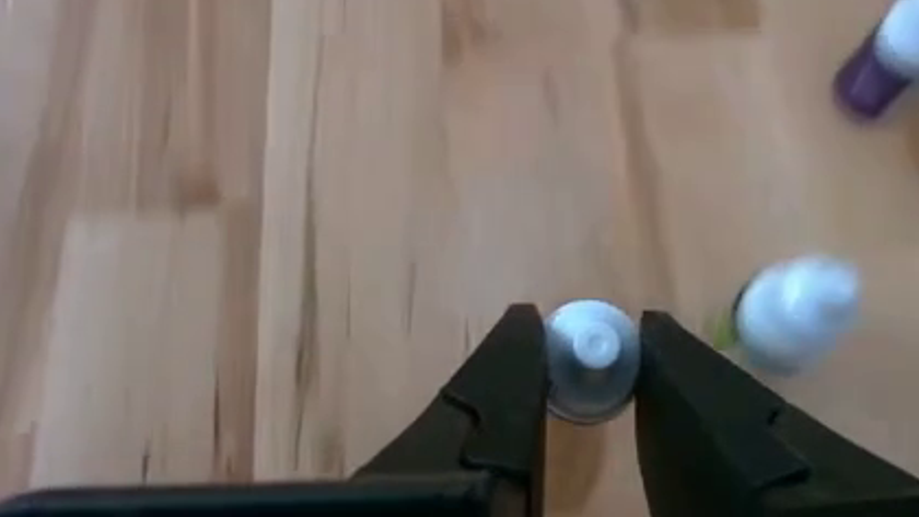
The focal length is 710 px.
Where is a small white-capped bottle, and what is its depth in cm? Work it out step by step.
Location: (594, 338)
Edge pixels: (592, 301), (592, 423)
Apparent span = 423 - 301 = 122 px
True span ~ 1.7 cm
Depth = focal length * true span / apparent span = 710 * 1.7 / 122 = 9.9 cm
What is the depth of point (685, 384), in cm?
8.1
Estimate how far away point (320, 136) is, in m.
0.174
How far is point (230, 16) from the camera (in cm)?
18.4
